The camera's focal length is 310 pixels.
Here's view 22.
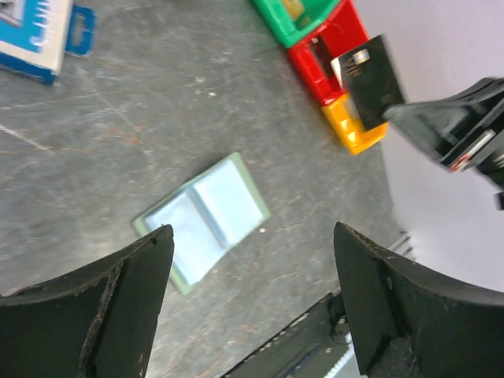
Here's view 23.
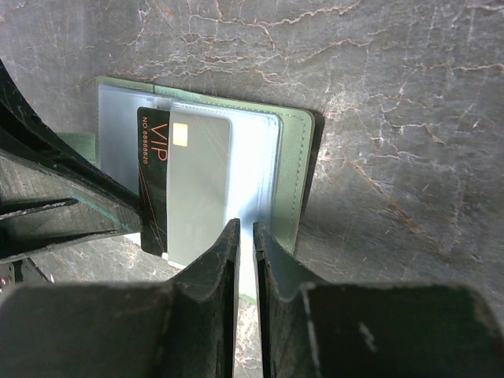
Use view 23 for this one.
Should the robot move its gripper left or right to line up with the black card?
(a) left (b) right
a
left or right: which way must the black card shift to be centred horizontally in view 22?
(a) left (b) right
a
